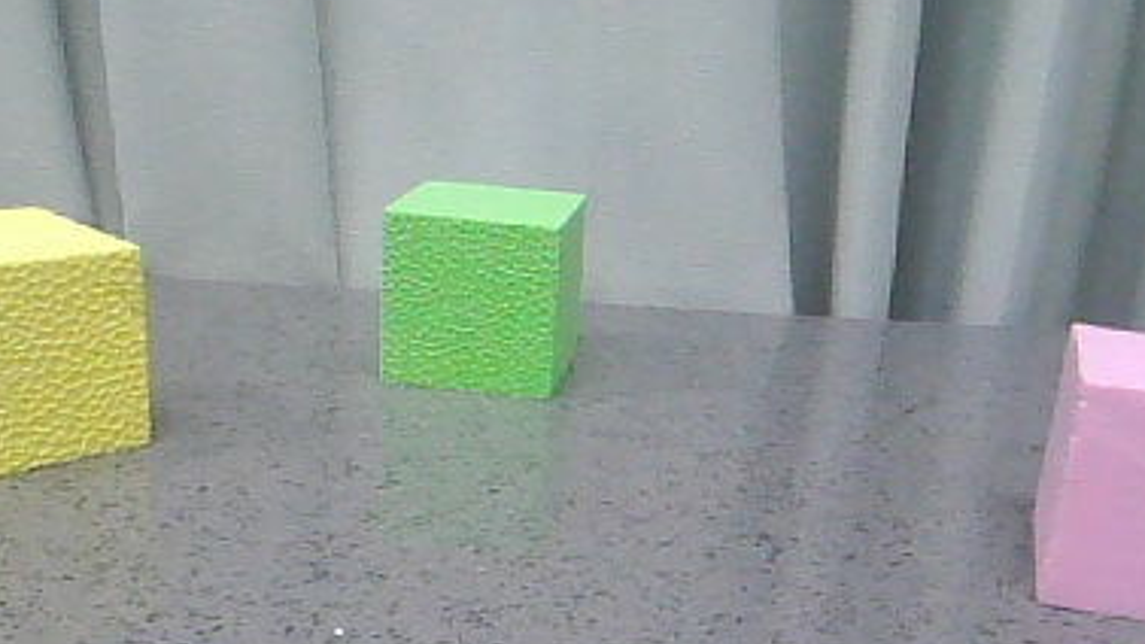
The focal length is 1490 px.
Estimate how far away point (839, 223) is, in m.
0.646
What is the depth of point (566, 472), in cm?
44.9
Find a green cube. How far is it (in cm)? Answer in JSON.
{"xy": [478, 256], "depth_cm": 49.6}
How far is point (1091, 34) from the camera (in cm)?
63.0
